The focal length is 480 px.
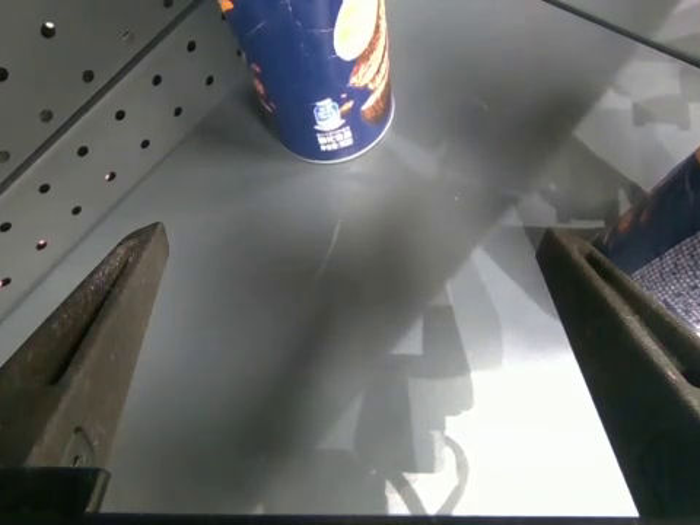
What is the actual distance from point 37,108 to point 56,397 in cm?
16.7

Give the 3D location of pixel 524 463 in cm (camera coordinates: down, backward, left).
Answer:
(7.9, -19.2, -6.8)

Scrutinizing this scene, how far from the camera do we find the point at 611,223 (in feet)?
0.745

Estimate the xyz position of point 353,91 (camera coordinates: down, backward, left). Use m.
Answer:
(-0.074, -0.207, -0.001)

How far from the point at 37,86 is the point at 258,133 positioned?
0.107 metres

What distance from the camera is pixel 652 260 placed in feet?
0.579

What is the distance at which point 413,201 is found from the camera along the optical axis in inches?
9.38

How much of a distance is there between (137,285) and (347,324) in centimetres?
12.6

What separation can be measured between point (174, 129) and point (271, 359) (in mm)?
136

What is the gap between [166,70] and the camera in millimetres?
227

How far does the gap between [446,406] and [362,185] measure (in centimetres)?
11.2

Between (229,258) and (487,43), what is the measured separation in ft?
0.607

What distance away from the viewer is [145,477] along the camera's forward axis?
198 millimetres

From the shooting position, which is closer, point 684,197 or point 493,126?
point 684,197

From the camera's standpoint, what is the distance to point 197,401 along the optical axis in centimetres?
20.9

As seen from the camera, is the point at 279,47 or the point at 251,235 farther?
the point at 251,235

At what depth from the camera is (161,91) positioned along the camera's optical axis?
0.758ft

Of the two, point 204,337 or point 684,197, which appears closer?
point 684,197

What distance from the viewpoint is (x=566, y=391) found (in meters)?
0.201

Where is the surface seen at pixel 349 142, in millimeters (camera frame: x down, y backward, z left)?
(-59, -236, 1)

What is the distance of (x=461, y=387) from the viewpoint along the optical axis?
0.204 m
